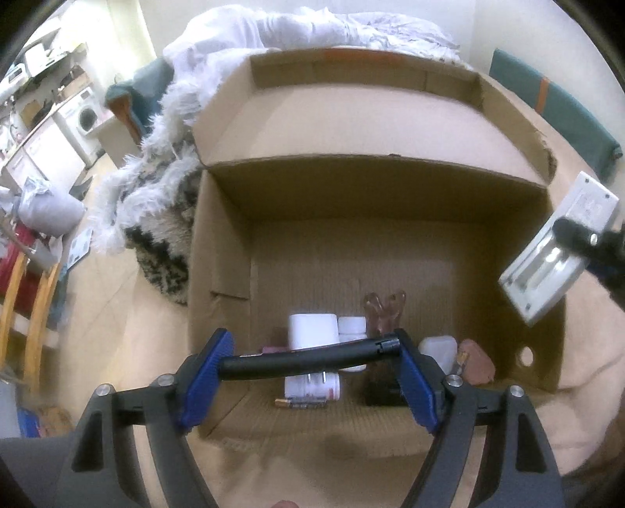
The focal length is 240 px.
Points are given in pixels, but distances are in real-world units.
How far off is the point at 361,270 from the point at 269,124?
151mm

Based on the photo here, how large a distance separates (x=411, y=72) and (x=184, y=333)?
1.301 ft

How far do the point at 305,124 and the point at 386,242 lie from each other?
0.432ft

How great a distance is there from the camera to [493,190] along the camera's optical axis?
0.14 metres

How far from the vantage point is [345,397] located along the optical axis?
0.632 feet

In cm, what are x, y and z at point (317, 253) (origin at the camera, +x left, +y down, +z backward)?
(-0.7, -1.1, -22.8)

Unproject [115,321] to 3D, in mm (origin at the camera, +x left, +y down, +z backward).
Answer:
(822, 237, -749)

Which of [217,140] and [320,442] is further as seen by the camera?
[217,140]

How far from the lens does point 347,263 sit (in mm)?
224

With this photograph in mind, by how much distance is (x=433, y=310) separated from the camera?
20.8 centimetres

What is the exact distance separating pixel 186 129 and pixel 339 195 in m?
0.17

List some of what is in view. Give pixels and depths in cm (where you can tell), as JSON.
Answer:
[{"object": "white case", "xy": [437, 347], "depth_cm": 18.6}, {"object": "washing machine", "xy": [84, 117]}, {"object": "brown clip", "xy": [385, 322], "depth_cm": 20.8}, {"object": "white pill jar", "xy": [351, 326], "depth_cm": 19.4}, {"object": "battery", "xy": [300, 403], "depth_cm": 17.8}, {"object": "teal pillow", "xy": [558, 109]}]

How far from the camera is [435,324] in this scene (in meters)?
0.20

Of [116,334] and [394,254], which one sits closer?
[394,254]

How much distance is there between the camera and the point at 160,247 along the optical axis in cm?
20.3

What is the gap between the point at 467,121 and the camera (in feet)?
0.55

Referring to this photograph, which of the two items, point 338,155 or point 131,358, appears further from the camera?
point 131,358

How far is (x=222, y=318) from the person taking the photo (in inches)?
6.56
